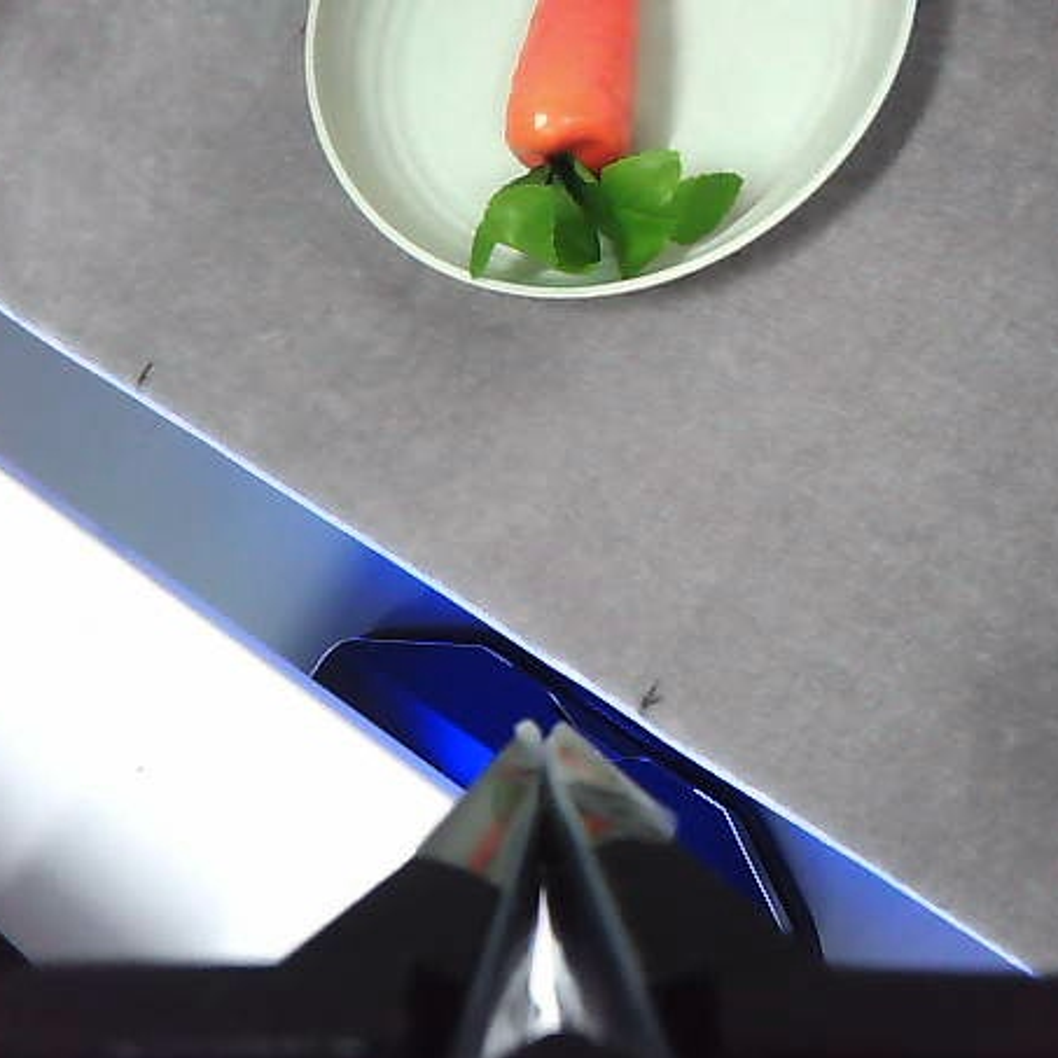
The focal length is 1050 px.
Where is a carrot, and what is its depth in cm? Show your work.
Position in the image: (571, 103)
Edges: (513, 81), (635, 87)
Apparent size = sqrt((635 - 513)^2 + (87 - 81)^2) = 122 px
Physical size ≈ 3.8 cm
Depth = focal length * physical size / apparent size = 1050 * 3.8 / 122 = 32.7 cm
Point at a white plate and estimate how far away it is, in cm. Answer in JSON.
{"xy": [764, 87], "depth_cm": 34.6}
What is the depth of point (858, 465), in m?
0.32
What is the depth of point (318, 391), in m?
0.37
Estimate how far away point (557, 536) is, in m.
0.34
